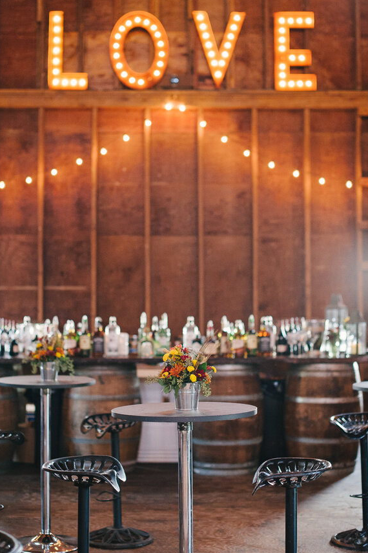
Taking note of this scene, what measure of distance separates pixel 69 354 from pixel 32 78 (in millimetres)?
4270

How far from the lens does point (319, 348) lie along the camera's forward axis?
640cm

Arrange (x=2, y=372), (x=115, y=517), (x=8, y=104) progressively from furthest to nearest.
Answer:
1. (x=8, y=104)
2. (x=2, y=372)
3. (x=115, y=517)

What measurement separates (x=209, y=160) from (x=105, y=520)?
5.25 metres

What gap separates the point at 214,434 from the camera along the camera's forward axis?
19.1 feet

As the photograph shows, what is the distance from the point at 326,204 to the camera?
8915 mm

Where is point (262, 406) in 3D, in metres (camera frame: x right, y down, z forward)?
(0.66, 1.10, 6.06)

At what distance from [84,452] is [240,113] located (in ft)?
15.9

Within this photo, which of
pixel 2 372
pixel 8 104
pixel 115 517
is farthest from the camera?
pixel 8 104

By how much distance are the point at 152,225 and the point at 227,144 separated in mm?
1375

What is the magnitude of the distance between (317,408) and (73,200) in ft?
14.2

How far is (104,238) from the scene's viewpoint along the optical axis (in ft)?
29.0

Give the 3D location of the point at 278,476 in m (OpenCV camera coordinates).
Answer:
(0.39, 0.83, 2.99)

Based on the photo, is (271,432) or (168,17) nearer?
(271,432)

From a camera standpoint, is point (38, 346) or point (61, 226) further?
point (61, 226)

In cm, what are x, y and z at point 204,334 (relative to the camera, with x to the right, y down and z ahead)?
(25, 71, 877)

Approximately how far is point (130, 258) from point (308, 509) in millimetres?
4572

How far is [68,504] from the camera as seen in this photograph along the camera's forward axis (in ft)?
16.6

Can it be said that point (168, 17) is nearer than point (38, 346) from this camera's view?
No

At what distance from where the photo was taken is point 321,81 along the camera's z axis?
9.02 m

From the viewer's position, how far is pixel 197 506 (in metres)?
4.99

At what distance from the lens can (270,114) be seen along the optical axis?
891cm

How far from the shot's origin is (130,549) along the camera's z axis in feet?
13.4
